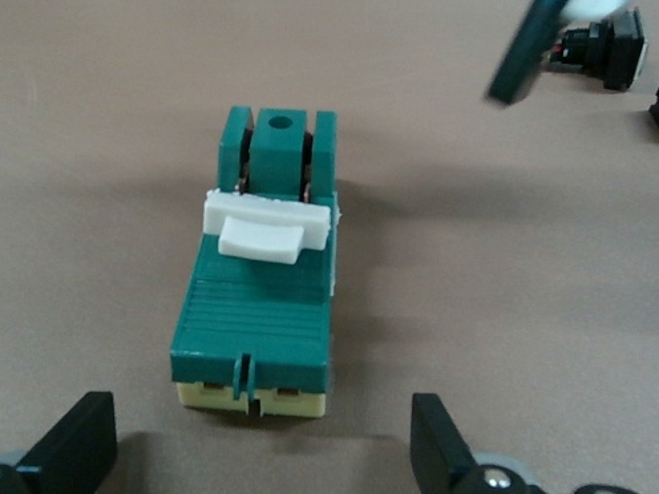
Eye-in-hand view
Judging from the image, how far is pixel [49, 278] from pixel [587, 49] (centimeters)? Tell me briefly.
About 32.8 centimeters.

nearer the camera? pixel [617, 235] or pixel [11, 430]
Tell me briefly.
Pixel [11, 430] is in front.

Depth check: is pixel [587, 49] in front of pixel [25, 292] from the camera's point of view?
No

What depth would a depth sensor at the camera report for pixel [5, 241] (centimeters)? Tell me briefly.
Roughly 20.2 centimeters.

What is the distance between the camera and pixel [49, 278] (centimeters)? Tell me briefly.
Roughly 18.9 centimeters.

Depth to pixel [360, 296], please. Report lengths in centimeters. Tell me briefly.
Maybe 19.2 centimeters.

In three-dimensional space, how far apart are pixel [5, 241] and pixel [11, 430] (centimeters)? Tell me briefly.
Looks like 8.8 centimeters.

